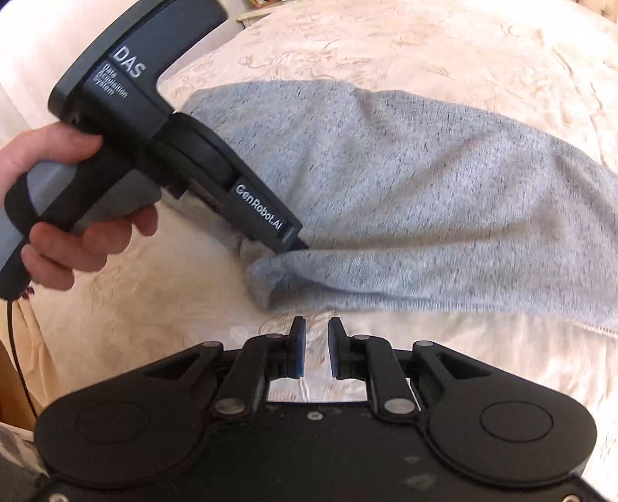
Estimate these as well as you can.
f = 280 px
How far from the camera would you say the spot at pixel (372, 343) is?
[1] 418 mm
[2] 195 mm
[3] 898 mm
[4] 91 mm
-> [4] 91 mm
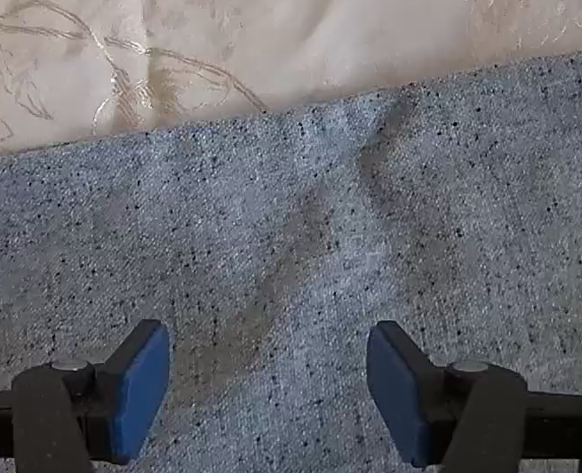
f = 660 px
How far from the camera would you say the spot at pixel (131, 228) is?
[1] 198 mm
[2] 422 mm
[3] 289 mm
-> [1] 198 mm
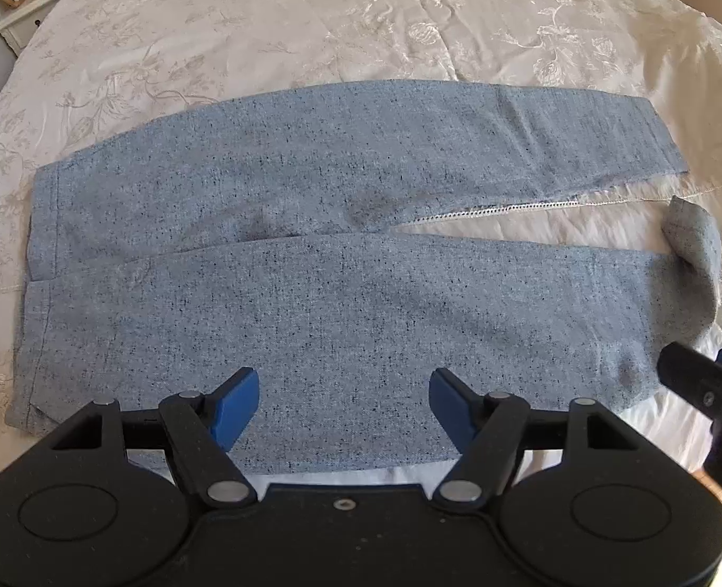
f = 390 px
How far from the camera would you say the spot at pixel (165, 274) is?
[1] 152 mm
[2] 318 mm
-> [2] 318 mm
